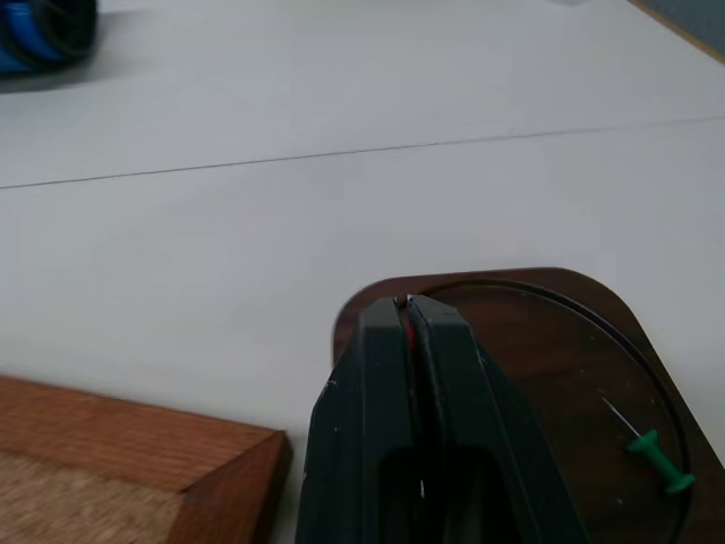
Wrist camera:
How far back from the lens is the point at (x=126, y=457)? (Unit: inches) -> That's 4.5 in.
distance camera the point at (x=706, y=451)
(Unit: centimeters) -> Looks like 12.2 cm.
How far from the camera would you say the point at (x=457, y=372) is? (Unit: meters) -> I'd estimate 0.067 m.
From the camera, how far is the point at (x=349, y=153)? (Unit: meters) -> 0.230 m or so.
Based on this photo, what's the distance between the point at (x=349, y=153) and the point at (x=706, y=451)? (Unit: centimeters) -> Just about 18.4 cm.
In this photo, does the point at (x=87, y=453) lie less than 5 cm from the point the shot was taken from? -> No
